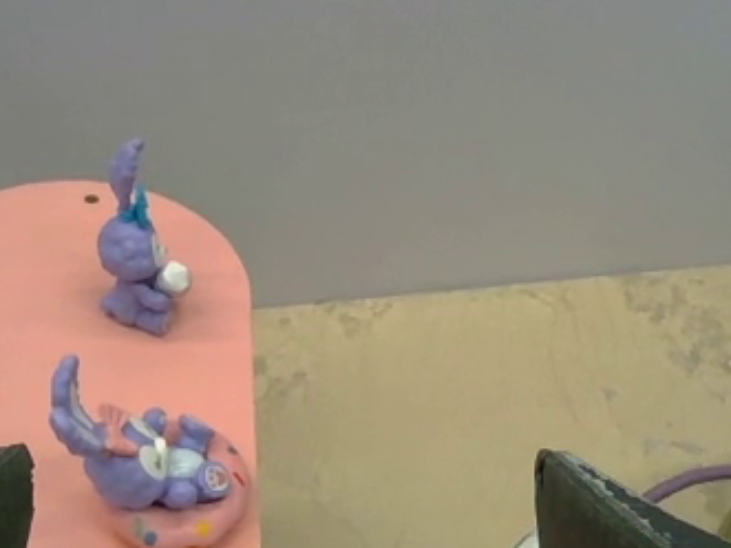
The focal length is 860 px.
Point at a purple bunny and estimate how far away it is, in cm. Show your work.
Location: (149, 288)
Opposite edges: (134, 140), (149, 331)
Apparent size = √((149 - 134)² + (331 - 140)²) = 192 px
Real size ≈ 9.3 cm
Depth = focal length × real size / apparent size = 860 × 9.3 / 192 = 41.7 cm
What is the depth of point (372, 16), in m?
0.746
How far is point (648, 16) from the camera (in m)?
0.805
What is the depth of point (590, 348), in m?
0.959
